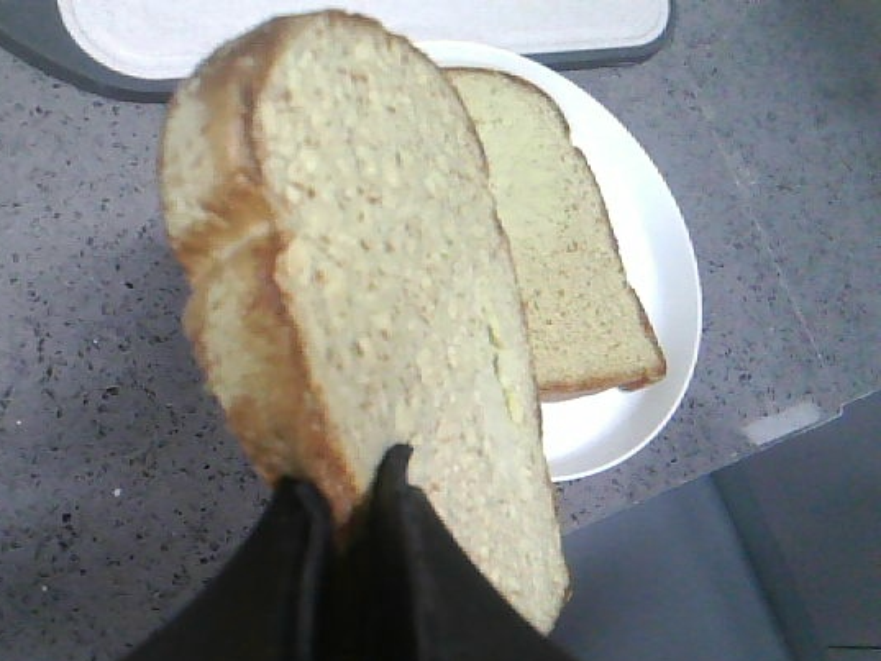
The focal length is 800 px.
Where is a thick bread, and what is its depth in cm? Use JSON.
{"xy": [594, 343], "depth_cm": 29.9}
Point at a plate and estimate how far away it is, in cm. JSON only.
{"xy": [591, 433], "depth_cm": 31.3}
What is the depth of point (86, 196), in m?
0.281
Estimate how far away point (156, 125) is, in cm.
30.0
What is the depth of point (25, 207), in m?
0.272
